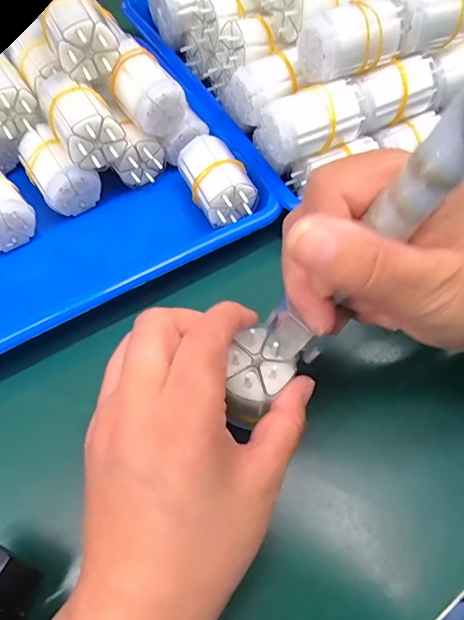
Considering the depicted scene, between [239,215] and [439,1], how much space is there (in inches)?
7.96

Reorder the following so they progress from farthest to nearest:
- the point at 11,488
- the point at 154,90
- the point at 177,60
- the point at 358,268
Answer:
the point at 177,60 → the point at 154,90 → the point at 11,488 → the point at 358,268

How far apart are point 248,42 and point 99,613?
0.360 meters

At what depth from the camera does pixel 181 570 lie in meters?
0.151

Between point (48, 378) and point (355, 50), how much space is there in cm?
28.0

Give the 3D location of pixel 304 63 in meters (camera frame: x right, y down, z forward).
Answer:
(0.049, -0.165, 0.290)

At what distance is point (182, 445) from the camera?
0.153 m

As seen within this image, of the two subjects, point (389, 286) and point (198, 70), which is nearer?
point (389, 286)

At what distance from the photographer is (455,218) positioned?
152 millimetres

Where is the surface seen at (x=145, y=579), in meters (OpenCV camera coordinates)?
(-0.030, 0.094, 0.150)

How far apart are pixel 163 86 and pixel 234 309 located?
0.172 m

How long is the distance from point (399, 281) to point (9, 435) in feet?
0.741

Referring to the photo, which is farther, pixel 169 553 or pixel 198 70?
pixel 198 70

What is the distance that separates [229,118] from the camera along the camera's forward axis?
0.336 metres

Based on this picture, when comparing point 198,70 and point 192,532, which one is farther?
point 198,70

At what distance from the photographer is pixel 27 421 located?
0.825 feet

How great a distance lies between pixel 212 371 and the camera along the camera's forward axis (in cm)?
16.9

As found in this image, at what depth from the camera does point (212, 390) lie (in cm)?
16.5

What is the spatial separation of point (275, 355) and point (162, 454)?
0.269 ft

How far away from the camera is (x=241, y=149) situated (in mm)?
320

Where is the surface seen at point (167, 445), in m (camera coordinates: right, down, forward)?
(-0.023, 0.048, 0.152)

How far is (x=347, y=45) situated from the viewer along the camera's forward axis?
10.59 inches

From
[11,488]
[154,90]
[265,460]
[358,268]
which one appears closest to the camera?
[358,268]
